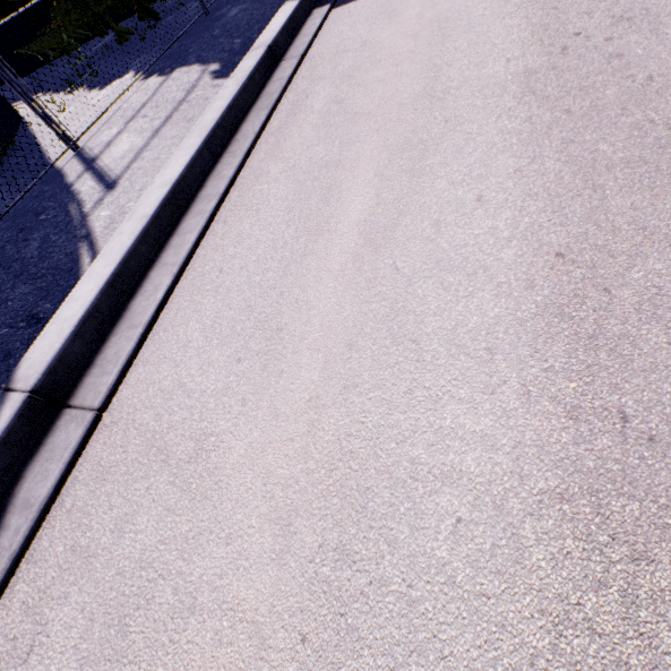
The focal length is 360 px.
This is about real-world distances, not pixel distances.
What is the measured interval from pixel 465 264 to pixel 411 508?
1.34 metres

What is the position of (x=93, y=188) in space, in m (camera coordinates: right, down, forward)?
(-3.27, -1.99, 4.90)

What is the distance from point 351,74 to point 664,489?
4590 mm

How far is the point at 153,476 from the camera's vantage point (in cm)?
201

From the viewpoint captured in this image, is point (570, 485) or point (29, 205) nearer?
point (570, 485)

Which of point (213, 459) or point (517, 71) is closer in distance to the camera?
point (213, 459)

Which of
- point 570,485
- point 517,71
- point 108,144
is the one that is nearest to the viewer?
point 570,485

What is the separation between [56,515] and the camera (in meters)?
2.10

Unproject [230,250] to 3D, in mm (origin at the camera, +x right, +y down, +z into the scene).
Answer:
(-864, -698, 2977)

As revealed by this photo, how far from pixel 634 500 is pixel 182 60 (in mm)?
8903

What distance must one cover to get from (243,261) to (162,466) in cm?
155

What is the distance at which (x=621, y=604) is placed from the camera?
1.14m

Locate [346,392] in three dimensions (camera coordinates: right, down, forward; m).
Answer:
(0.06, 0.30, 1.89)

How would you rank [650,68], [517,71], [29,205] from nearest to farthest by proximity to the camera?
[650,68]
[517,71]
[29,205]

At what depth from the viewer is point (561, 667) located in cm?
111

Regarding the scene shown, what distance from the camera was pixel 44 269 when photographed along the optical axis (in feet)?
13.5

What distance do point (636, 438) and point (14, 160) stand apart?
32.4 ft

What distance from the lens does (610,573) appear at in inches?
46.8

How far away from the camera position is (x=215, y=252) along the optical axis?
9.95 feet

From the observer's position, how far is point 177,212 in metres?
3.45

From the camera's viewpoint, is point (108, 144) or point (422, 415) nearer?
point (422, 415)

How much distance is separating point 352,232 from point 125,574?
7.74 feet

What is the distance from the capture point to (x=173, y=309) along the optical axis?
280cm
